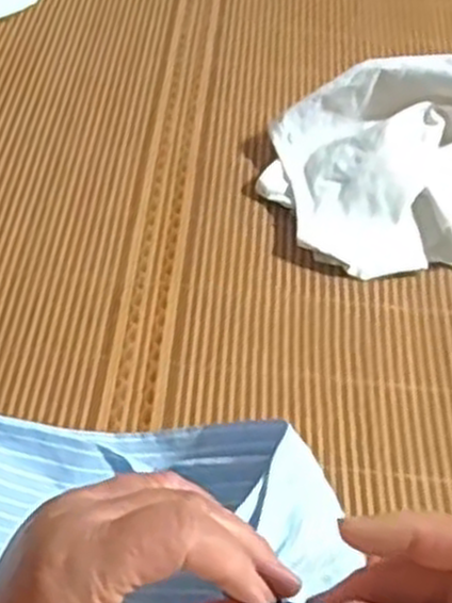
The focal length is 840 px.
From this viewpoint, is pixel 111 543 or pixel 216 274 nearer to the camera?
pixel 111 543

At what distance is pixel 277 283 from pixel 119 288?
0.11 metres

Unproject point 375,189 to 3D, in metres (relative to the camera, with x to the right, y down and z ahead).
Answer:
(0.106, -0.081, 0.626)

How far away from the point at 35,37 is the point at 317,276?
359mm

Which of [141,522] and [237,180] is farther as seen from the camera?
[237,180]

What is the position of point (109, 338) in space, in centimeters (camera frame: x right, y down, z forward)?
(-7.8, 2.5, 55.9)

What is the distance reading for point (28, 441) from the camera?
0.47 metres

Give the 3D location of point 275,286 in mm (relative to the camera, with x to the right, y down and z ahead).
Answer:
(35, -11, 614)

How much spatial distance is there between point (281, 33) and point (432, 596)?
0.64 m

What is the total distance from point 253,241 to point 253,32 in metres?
0.28

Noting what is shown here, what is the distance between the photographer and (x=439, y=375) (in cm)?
57.4

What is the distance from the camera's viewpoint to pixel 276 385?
1.825ft

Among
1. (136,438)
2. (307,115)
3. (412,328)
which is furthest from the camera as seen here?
(307,115)

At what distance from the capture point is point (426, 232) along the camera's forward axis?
0.63m

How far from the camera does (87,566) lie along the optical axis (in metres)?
0.28

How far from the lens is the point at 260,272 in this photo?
0.62 metres

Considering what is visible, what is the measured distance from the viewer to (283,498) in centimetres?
39.0

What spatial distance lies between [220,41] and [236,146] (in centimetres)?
15.0

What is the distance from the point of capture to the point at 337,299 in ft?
2.00

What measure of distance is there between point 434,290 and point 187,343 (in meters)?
0.19

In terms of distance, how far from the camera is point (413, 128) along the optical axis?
0.64m

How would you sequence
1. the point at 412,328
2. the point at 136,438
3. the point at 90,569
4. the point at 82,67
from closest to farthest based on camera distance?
the point at 90,569, the point at 136,438, the point at 412,328, the point at 82,67
